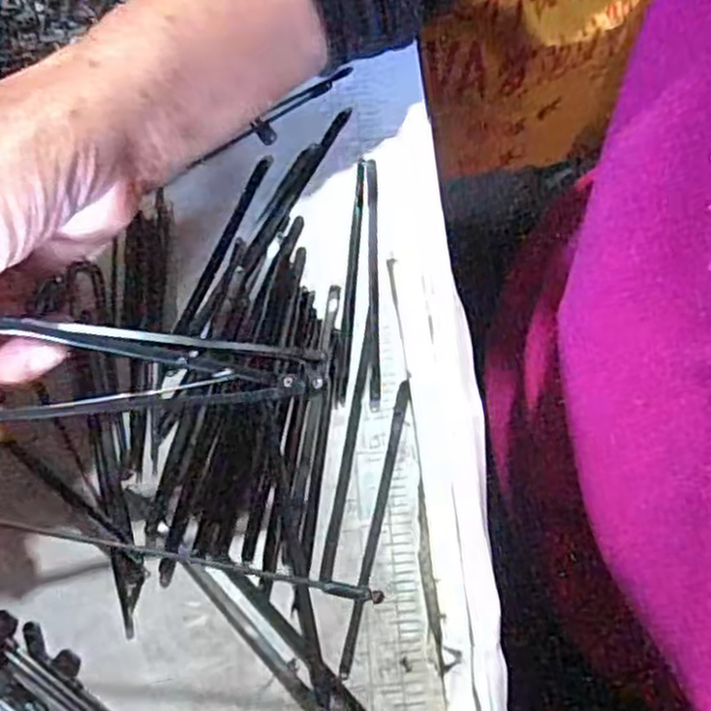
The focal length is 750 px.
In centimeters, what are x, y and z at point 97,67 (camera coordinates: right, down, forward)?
(-7.3, -8.2, 21.3)

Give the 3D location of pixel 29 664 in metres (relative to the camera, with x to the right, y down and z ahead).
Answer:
(-0.106, 0.100, 0.244)

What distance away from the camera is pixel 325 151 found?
30.5cm

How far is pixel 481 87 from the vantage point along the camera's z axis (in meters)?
0.65

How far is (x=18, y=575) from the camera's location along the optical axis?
252 millimetres

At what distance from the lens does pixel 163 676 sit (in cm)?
24.3

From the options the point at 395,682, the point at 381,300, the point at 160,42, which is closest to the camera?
the point at 160,42

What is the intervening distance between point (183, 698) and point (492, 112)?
57.4 cm

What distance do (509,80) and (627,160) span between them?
42.0 centimetres

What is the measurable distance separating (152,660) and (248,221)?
160mm

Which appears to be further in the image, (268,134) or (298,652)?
(268,134)

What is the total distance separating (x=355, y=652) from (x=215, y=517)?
0.07 m

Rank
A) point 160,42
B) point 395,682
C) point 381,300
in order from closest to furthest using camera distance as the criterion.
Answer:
point 160,42 < point 395,682 < point 381,300

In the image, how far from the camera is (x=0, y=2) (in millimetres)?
313

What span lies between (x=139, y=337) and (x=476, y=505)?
0.13 meters

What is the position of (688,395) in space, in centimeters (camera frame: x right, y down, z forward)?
(10.7, 1.3, 24.3)

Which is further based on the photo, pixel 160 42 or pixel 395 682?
pixel 395 682

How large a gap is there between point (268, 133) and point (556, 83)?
456mm

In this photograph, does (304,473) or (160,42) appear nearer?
(160,42)

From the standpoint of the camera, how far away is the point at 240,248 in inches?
11.35

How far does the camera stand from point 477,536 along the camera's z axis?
26.0 centimetres

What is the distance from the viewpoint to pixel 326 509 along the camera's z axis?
0.26 metres

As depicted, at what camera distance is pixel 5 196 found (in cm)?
19.3
